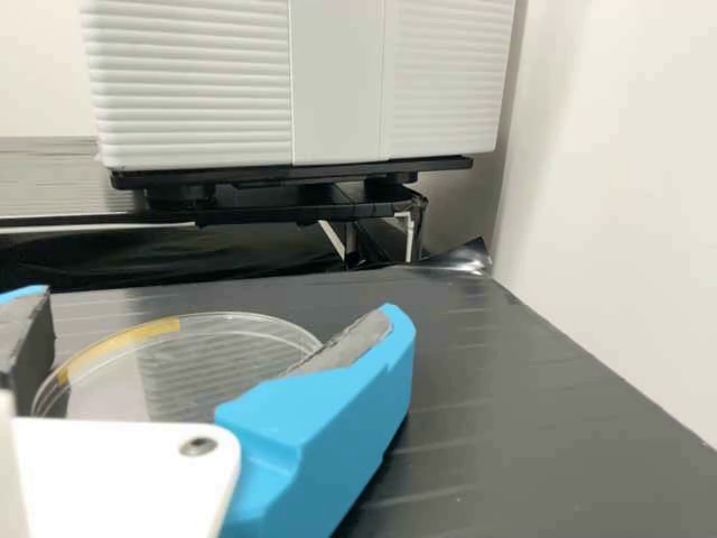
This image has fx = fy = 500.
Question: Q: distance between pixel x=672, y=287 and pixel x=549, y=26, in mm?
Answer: Approx. 225 mm.

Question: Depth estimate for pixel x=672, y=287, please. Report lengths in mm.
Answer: Approx. 334 mm.

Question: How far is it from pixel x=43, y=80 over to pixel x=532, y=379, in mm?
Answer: Approx. 1245 mm.

